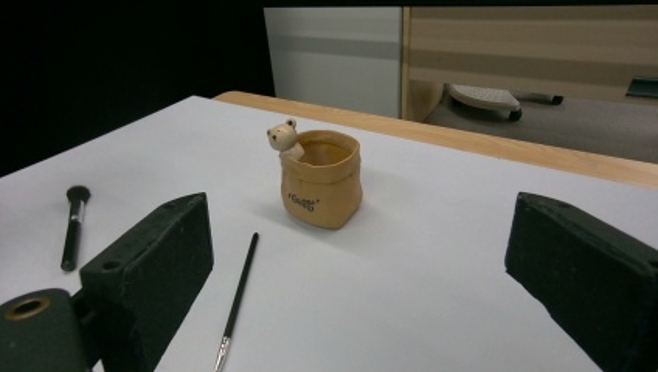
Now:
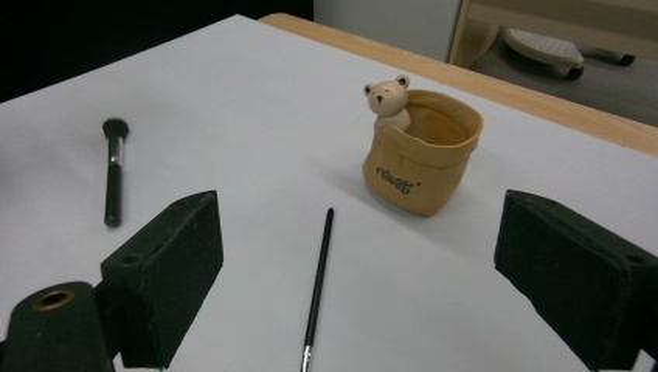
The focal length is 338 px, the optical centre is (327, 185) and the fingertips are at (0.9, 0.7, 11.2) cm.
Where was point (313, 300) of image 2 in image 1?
[233, 304]
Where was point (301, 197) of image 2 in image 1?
[233, 228]
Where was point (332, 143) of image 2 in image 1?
[263, 184]
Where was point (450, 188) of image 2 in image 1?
[348, 202]
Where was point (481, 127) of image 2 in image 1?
[358, 149]
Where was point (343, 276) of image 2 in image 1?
[262, 283]
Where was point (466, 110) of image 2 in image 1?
[349, 140]
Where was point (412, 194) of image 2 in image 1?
[316, 210]
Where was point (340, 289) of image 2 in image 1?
[258, 293]
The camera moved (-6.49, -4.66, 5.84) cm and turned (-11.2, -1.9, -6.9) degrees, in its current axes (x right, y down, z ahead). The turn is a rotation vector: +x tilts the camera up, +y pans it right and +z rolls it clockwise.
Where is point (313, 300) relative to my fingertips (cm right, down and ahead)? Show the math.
Same point in image 1: (233, 304)
Lens distortion: small
Without the rotation = (233, 304) rotated by (11.2, 1.9, 6.9) degrees = (240, 222)
Shift in y = 222 - 300 = -78 px
Pixels from centre = 222 - 185 = 37 px
Depth = (focal length * move down - pixels from centre * move ahead) / shift = (338 * (-4.66) - 37 * 5.84) / (-78) = (-1575.08 - 216.08) / (-78) = -1791.16 / (-78) = 23.0 cm
Right of the camera = (x - centre x) * depth / focal length = (313 - 327) * 23.0 / 338 = -1.0 cm
Down from the camera = (y - centre y) * depth / focal length = (300 - 185) * 23.0 / 338 = 7.8 cm
Offset = (right, down, depth) - fingertips = (-1.0, 7.8, 23.0) - (0.9, 0.7, 11.2) = (-1.9, 7.1, 11.8) cm
Between the fingers? no
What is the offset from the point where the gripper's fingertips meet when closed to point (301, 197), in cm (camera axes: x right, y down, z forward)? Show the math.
Same point in image 1: (233, 228)
Lens distortion: small
Without the rotation = (233, 228) rotated by (11.2, 1.9, 6.9) degrees = (245, 151)
Shift in x = 245 - 301 = -56 px
Pixels from centre = 245 - 327 = -82 px
Depth = (focal length * move right - pixels from centre * move ahead) / shift = (338 * (-6.49) - (-82) * 5.84) / (-56) = (-2193.62 - (-478.88)) / (-56) = -1714.74 / (-56) = 30.6 cm
Right of the camera = (x - centre x) * depth / focal length = (301 - 327) * 30.6 / 338 = -2.4 cm
Down from the camera = (y - centre y) * depth / focal length = (197 - 185) * 30.6 / 338 = 1.1 cm
Offset = (right, down, depth) - fingertips = (-2.4, 1.1, 30.6) - (0.9, 0.7, 11.2) = (-3.3, 0.4, 19.4) cm
Between the fingers? no
